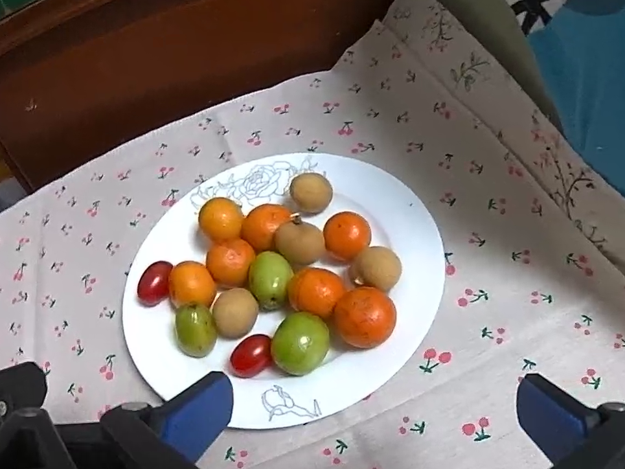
Seen from the reverse side of a transparent slide of this photo, which side of the red cherry tomato at pixel (249, 357) is the large orange at pixel (364, 313) on: right or left? -> left
Suppose a hand passes sideways just in front of the lens, blocking the large orange at pixel (364, 313) earlier than the red cherry tomato at pixel (249, 357). From which side, left or right, did it enter? -> right
